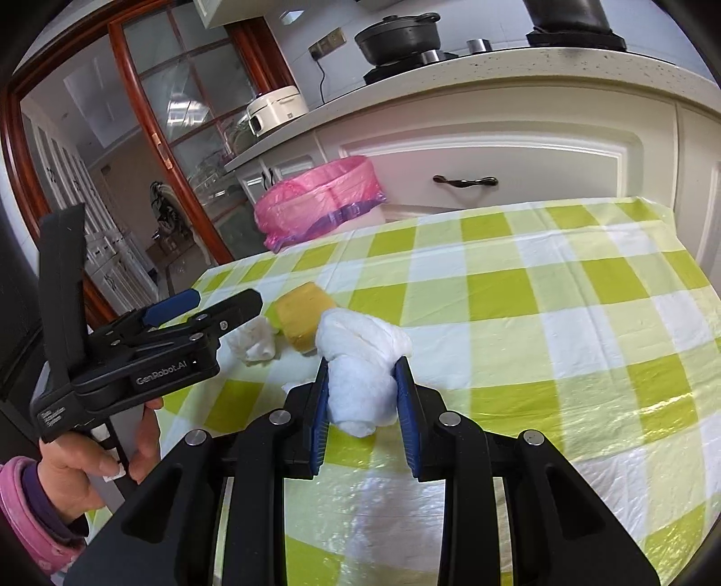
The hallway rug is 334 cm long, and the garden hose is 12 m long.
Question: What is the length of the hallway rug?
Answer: 334 cm

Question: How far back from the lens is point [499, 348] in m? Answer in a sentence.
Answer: The camera is 0.173 m from point [499, 348].

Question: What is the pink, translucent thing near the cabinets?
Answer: A plastic bag lining a bin

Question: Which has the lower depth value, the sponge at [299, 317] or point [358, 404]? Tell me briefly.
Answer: Closer: point [358, 404]

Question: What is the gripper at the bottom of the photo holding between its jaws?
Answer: A bunched-up white cloth

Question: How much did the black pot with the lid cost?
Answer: Can't tell from the photo

